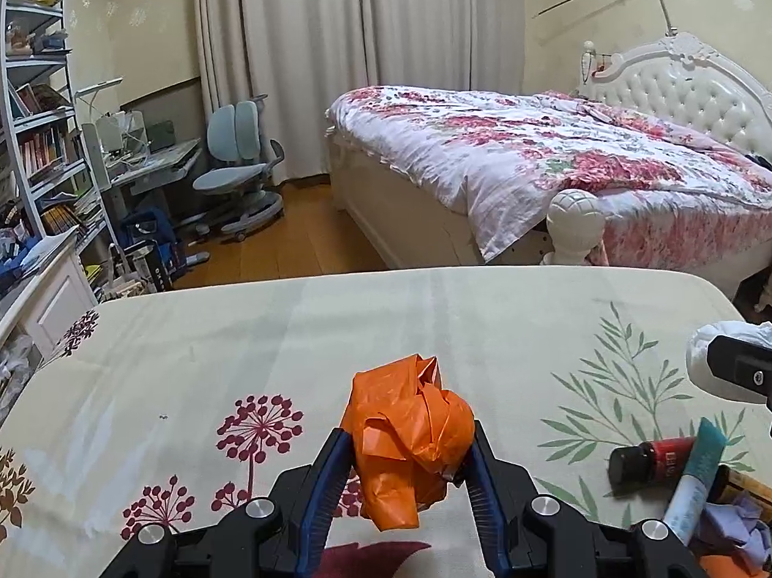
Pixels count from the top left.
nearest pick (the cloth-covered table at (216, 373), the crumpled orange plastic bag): The crumpled orange plastic bag
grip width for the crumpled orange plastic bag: 3.4 cm
